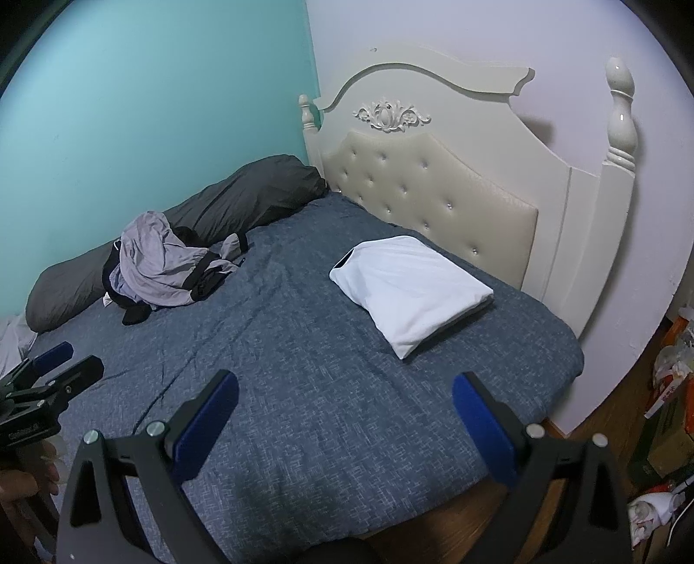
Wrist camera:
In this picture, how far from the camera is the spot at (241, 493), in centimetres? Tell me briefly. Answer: The estimated depth of the spot at (241, 493) from the camera is 32.0 centimetres.
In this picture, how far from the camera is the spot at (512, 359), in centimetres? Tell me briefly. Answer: The estimated depth of the spot at (512, 359) from the camera is 43.1 centimetres.
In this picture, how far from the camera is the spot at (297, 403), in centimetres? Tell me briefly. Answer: The estimated depth of the spot at (297, 403) from the camera is 46.2 centimetres.
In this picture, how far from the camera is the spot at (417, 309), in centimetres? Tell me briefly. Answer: The estimated depth of the spot at (417, 309) from the camera is 48.6 centimetres.
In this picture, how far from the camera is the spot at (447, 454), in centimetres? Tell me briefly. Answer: The estimated depth of the spot at (447, 454) from the camera is 33.1 centimetres.
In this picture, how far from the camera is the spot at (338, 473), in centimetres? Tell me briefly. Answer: The estimated depth of the spot at (338, 473) from the camera is 34.0 centimetres.
